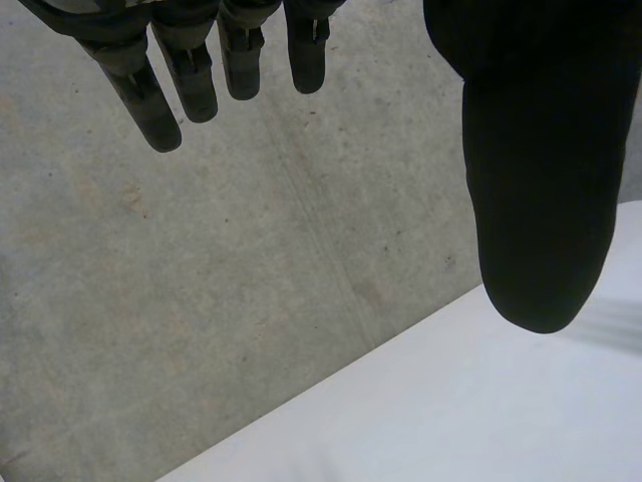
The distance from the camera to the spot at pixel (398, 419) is 49 cm.
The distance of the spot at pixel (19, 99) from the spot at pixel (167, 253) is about 30 cm.
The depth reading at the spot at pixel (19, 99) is 56 cm.
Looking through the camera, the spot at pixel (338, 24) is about 70 cm away.
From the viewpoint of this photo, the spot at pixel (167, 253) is 62 cm away.
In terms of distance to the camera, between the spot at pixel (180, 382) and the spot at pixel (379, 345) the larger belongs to the spot at pixel (379, 345).
